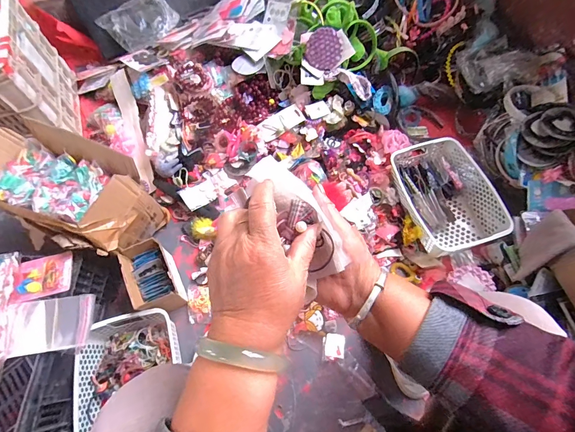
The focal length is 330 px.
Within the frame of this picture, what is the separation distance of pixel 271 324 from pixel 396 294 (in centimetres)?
12.3

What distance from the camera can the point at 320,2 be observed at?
971mm

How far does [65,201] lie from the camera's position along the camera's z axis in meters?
0.67

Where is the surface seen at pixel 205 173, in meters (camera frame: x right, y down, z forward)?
(-0.231, -0.119, 0.922)

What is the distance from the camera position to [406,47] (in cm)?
100.0

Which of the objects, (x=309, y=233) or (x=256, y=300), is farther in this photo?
(x=309, y=233)

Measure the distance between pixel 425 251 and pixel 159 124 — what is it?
0.79m

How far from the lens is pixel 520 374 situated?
0.25 m

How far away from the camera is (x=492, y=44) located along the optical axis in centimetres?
95.4

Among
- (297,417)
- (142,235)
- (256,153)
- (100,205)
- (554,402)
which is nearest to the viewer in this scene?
(554,402)

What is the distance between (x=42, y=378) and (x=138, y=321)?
20.3 cm

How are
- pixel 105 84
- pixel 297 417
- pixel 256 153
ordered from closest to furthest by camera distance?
1. pixel 297 417
2. pixel 256 153
3. pixel 105 84

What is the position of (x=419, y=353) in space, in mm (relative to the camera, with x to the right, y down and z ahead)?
(111, 116, 276)

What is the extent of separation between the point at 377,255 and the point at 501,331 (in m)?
0.56

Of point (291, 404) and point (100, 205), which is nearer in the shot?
point (100, 205)

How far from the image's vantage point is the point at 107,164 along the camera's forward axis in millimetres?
707

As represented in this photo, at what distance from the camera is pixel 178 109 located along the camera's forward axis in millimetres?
924

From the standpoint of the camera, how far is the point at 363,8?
98.1 centimetres

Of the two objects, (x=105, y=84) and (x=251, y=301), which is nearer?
(x=251, y=301)

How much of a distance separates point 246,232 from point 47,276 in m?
0.56

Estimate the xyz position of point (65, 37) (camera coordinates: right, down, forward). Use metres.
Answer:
(-0.698, -0.561, 1.026)

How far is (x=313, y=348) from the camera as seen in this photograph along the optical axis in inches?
29.92

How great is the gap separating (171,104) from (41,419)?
0.77 meters
